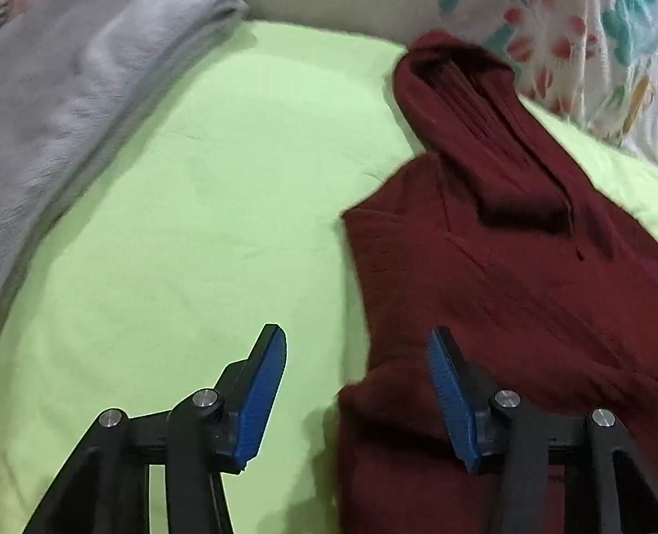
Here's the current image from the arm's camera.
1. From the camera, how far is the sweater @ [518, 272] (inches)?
9.2 inches.
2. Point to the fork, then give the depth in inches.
I can't tell, because I don't see any fork.
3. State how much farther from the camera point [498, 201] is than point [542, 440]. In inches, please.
7.3 inches.
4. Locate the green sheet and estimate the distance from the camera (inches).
[171, 217], 8.2 inches
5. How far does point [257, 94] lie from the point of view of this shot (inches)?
10.9 inches.
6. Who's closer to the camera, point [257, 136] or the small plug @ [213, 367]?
This image doesn't seem to have a small plug in it.
